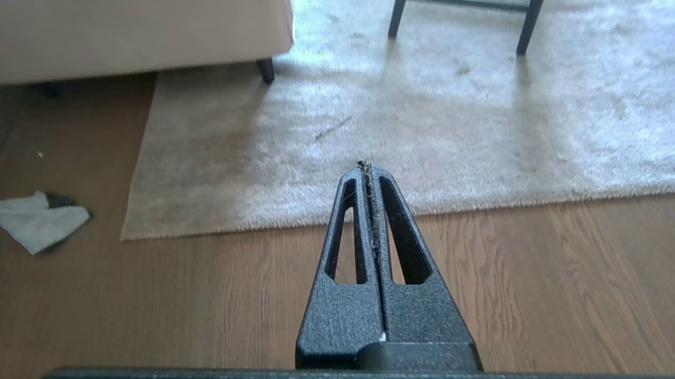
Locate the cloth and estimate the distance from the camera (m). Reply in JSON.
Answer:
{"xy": [39, 221], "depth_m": 0.775}

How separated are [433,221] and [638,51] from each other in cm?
78.9

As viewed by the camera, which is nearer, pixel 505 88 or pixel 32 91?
pixel 505 88

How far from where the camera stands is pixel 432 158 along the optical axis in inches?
32.33

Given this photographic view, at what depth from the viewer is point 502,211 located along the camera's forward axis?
2.471ft

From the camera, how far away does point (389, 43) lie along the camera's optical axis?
1.00m

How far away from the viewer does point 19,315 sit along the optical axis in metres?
0.73

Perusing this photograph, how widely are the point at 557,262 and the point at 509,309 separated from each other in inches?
5.98

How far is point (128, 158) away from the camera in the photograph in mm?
887

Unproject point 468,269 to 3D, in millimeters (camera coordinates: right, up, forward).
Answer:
(270, -159, 702)

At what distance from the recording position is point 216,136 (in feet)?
2.92

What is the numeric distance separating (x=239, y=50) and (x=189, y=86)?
274mm

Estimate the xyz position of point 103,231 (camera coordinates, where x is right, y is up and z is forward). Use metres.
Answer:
(-0.556, -0.093, 0.800)

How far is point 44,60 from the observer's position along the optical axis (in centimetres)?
77.4

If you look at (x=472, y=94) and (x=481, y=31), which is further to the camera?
(x=481, y=31)

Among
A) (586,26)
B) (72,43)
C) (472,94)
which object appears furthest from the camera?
(586,26)

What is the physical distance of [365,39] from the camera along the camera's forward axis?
3.339ft

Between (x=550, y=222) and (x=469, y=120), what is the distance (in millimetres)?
308
